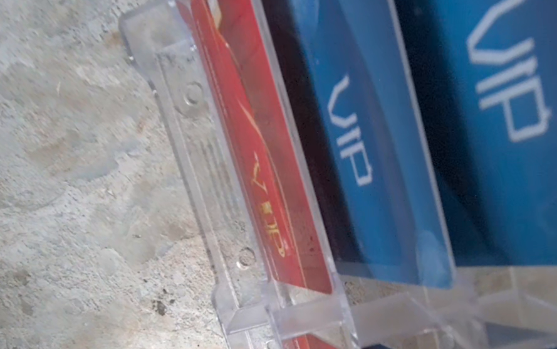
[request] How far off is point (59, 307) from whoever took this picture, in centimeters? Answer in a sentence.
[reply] The camera sees point (59, 307) at a depth of 19.4 centimeters.
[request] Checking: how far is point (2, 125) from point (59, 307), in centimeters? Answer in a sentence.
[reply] Point (59, 307) lies at a distance from point (2, 125) of about 7.2 centimeters.
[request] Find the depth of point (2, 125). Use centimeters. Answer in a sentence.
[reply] Relative to the camera, point (2, 125) sits at a depth of 19.7 centimeters.
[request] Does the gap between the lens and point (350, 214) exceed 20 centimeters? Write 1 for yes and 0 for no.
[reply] 0
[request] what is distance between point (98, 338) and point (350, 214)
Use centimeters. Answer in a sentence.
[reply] A string stretched from point (98, 338) to point (350, 214) would measure 14.5 centimeters.
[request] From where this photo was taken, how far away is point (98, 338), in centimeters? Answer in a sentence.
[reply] The distance between the lens and point (98, 338) is 19.0 centimeters.
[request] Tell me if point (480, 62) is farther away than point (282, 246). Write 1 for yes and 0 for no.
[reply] 0
